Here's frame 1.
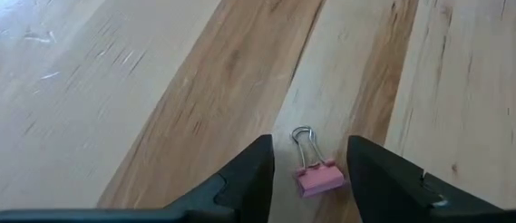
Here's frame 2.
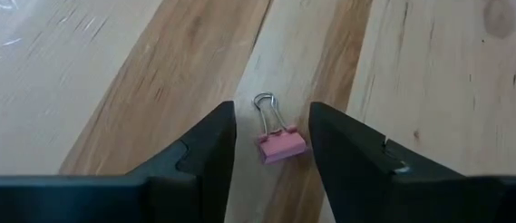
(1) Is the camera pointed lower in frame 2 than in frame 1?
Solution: yes
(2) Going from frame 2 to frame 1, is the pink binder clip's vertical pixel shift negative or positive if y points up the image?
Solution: negative
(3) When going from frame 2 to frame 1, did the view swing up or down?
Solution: up
